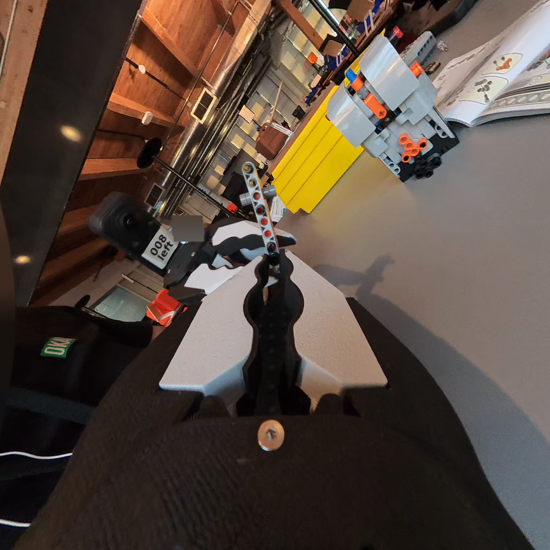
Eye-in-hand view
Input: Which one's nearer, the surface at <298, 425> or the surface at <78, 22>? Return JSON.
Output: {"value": "surface at <298, 425>"}
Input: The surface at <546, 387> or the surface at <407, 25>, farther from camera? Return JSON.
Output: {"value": "surface at <407, 25>"}
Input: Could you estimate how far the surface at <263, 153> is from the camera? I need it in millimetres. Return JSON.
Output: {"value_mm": 2783}
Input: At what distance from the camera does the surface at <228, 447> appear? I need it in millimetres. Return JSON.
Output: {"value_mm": 48}
